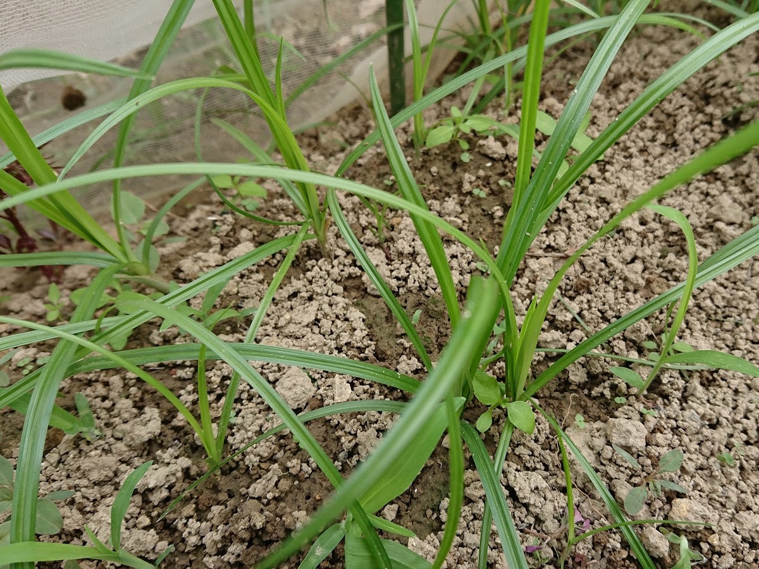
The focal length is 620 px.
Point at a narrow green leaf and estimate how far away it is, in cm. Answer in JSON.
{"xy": [417, 200], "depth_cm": 30.4}
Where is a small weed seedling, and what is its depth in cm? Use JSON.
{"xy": [681, 363], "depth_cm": 35.0}
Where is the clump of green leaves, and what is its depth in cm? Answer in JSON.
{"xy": [0, 505], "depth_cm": 31.8}
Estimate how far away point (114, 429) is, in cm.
37.1
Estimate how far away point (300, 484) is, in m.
0.35
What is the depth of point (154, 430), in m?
0.37
